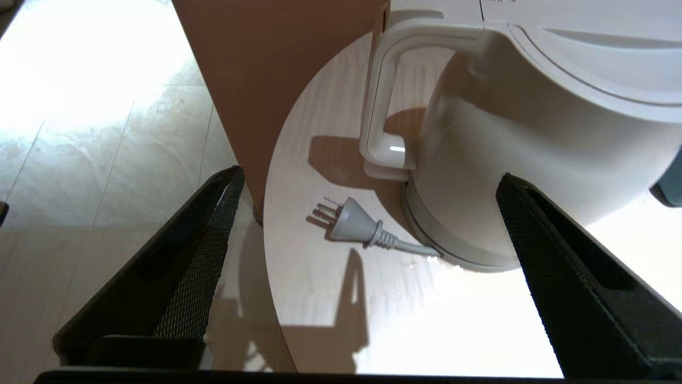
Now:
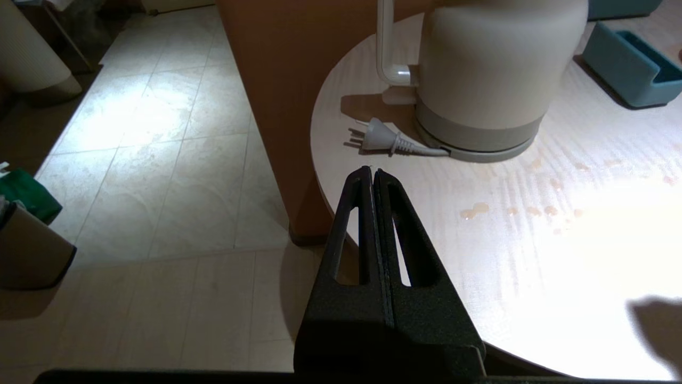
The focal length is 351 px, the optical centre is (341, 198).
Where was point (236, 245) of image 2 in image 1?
hidden
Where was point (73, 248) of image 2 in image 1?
[5, 206]
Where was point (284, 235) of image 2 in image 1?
[248, 213]
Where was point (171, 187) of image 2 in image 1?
[123, 143]
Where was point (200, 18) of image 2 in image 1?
out of view
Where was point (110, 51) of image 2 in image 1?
out of view
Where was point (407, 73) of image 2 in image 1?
[401, 151]
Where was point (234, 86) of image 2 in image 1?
hidden
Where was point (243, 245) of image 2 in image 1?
hidden
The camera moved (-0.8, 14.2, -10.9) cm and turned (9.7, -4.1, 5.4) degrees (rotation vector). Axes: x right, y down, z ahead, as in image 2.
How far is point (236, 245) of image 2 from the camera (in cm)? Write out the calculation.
In image 1: hidden, so can't triangulate
Depth by eye ≈ 129.2 cm
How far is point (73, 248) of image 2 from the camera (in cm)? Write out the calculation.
In image 1: (5, 206)
Lens distortion: small
Without the rotation = (5, 206) rotated by (-9.7, 4.1, -5.4) degrees = (47, 293)
Disparity in y = 293 - 248 = 45 px
Pixels from centre = 293 - 198 = 95 px
Depth = (focal length × move down - pixels from centre × move ahead) / disparity = (351 × 14.2 - 95 × (-10.9)) / 45 = (4984.2 - (-1035.5)) / 45 = 6019.7 / 45 = 133.8 cm
